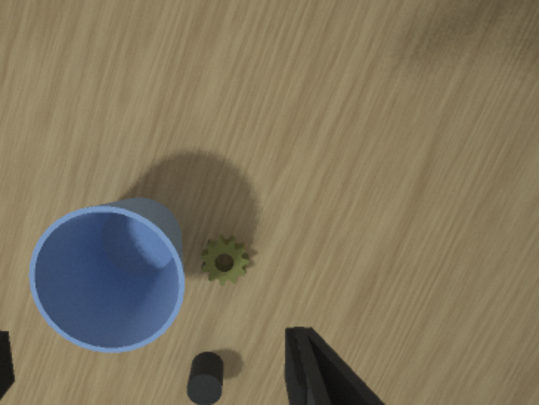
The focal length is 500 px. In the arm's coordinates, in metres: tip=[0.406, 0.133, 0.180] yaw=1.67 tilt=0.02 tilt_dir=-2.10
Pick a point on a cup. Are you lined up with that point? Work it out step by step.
Cup: pixel (110, 274)
Where the gripper would land: (219, 168)
Offset right in the picture ≈ -0.076 m
Offset up in the picture ≈ -0.072 m
Picture right, in the arm's axes = (cos(yaw), sin(yaw)) = (cos(1.67), sin(1.67)) = (-0.099, 0.995)
Picture up, in the arm's axes = (-sin(yaw), cos(yaw)) = (-0.995, -0.099)
Move = offset right × picture right + offset up × picture up = -0.076 × (-0.099, 0.995) + (-0.072) × (-0.995, -0.099) = (0.079, -0.068) m
Target = tip + move = (0.406, 0.133) + (0.079, -0.068) = (0.485, 0.065) m
Length of the move = √(0.079² + (-0.068)²) = 0.104 m
Lined up (within 0.02 m)? 0.104 ≥ 0.02, so no
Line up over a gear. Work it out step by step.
Gear: pixel (222, 269)
Where the gripper would land: (219, 168)
Offset right in the picture ≈ 0.002 m
Offset up in the picture ≈ -0.072 m
Picture right, in the arm's axes = (cos(yaw), sin(yaw)) = (cos(1.67), sin(1.67)) = (-0.099, 0.995)
Picture up, in the arm's axes = (-sin(yaw), cos(yaw)) = (-0.995, -0.099)
Move = offset right × picture right + offset up × picture up = 0.002 × (-0.099, 0.995) + (-0.072) × (-0.995, -0.099) = (0.071, 0.009) m
Target = tip + move = (0.406, 0.133) + (0.071, 0.009) = (0.477, 0.142) m
Length of the move = √(0.071² + 0.009²) = 0.072 m
Lined up before moving (within 0.02 m)? 0.072 ≥ 0.02, so no
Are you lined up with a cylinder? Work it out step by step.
Cylinder: pixel (206, 379)
Where the gripper would land: (219, 168)
Offset right in the picture ≈ -0.009 m
Offset up in the picture ≈ -0.145 m
Picture right, in the arm's axes = (cos(yaw), sin(yaw)) = (cos(1.67), sin(1.67)) = (-0.099, 0.995)
Picture up, in the arm's axes = (-sin(yaw), cos(yaw)) = (-0.995, -0.099)
Move = offset right × picture right + offset up × picture up = -0.009 × (-0.099, 0.995) + (-0.145) × (-0.995, -0.099) = (0.145, 0.005) m
Target = tip + move = (0.406, 0.133) + (0.145, 0.005) = (0.551, 0.138) m
Length of the move = √(0.145² + 0.005²) = 0.145 m
Lined up (within 0.02 m)? 0.145 ≥ 0.02, so no
